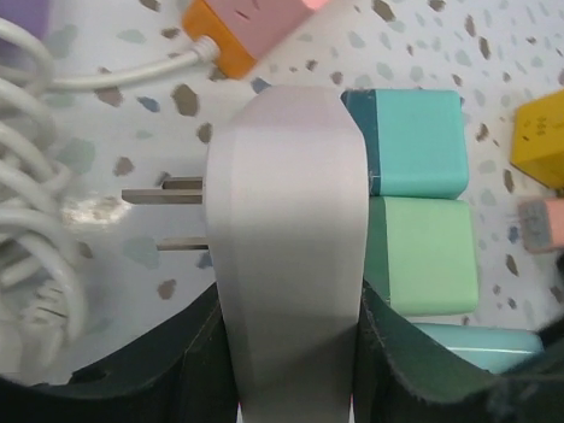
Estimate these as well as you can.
Q: Estimate how far from the lens the white plug at pixel (285, 187) is. [millimeters] Just the number.
A: 85
Q: In this photo, does the surface at (383, 417) lie less than 150 mm from the point the shot was taken from?
A: Yes.
Q: The surface at (135, 369) or the surface at (46, 3), which one's closer?
A: surface at (135, 369)
Q: Compute the depth of the surface at (244, 7) in camera coordinates. [millimeters] Just the number.
A: 225
Q: Estimate the distance between the camera and the surface at (494, 358). [millimeters] Just the number.
A: 164
Q: Tell me if the surface at (90, 281) is beyond 510 mm from the camera.
A: No.
Q: Along the viewing direction, how far away is the surface at (309, 338) (millimeters)? Just the number.
A: 104
Q: how far the surface at (46, 3) from the white plug at pixel (285, 187)
[millimeters] Just the number.
A: 184
